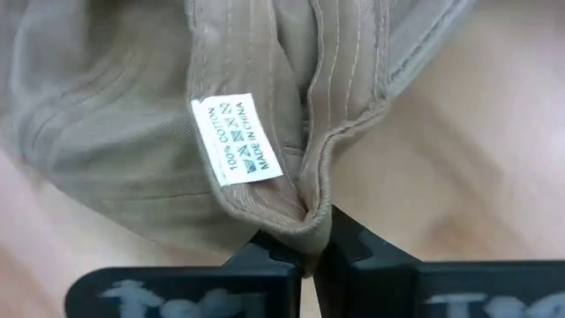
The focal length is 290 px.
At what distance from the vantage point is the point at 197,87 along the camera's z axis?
95mm

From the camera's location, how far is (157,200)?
4.46 inches

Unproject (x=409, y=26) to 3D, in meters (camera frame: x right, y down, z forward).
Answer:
(0.047, -0.048, 0.104)

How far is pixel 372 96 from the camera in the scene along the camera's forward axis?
9.7cm

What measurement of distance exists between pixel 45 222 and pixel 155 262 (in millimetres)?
56

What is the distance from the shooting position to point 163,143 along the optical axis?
0.369ft

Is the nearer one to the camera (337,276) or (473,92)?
(337,276)

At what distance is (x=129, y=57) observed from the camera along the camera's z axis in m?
0.12

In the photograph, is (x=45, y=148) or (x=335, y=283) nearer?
(x=335, y=283)

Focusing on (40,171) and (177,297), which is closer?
(177,297)

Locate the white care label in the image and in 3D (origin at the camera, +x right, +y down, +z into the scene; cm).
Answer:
[236,140], at (-1.4, -0.6, 8.9)

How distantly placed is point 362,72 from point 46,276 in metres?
0.16

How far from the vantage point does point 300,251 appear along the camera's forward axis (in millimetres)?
65

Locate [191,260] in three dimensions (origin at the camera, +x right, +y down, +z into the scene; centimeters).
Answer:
(-3.8, 4.3, 12.0)

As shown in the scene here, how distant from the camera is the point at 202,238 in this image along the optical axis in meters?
0.12

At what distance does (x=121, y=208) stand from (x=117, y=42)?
73 mm

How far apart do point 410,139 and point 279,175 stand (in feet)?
0.19

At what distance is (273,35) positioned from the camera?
10.3 cm
